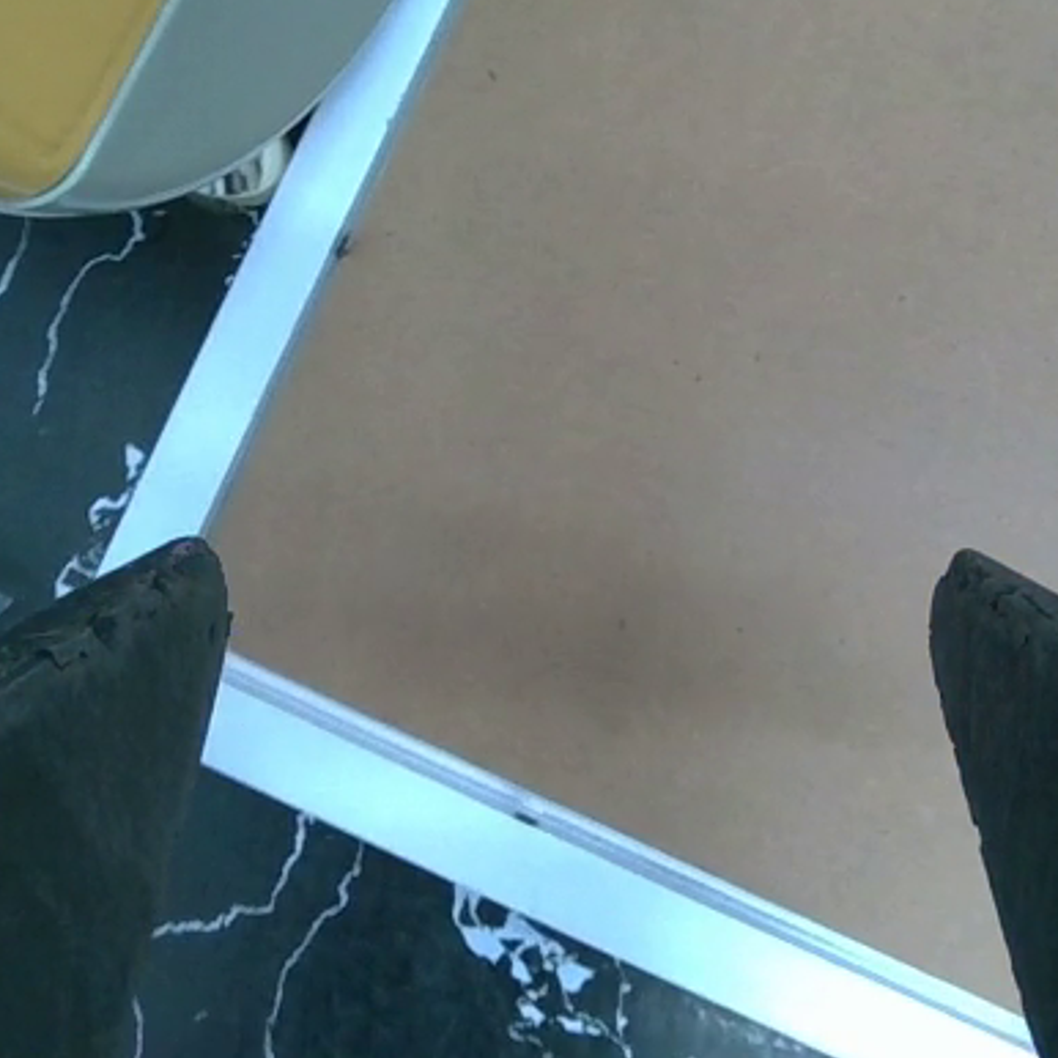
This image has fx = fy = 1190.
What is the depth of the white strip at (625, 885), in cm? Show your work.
Real size ≈ 2.0 cm
Edges: (597, 946), (643, 847)
Size in the image = √((643 - 597)² + (946 - 847)²) = 109 px
Depth = focal length × real size / size in the image = 1190 × 2.0 / 109 = 21.8 cm
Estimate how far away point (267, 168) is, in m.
0.23
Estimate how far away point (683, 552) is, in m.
0.22
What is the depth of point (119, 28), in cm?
14.6
